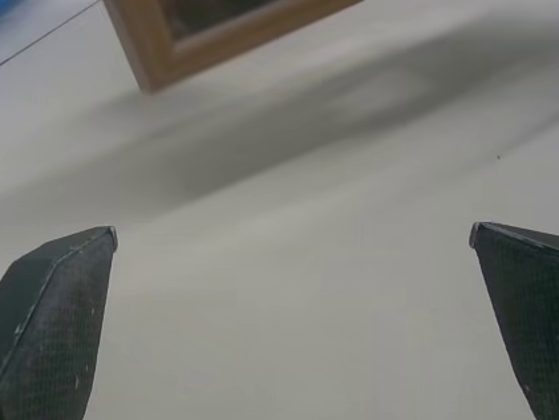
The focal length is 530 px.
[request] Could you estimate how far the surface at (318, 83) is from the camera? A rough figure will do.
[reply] Close to 29 cm.
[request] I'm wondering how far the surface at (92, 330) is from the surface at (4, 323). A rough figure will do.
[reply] roughly 2 cm
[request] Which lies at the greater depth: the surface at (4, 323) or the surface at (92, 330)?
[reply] The surface at (92, 330), by depth.
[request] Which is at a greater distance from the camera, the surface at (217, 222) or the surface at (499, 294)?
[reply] It would be the surface at (217, 222).
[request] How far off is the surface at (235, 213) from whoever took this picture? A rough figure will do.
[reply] Roughly 23 cm.
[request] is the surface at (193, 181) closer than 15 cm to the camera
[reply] Nope
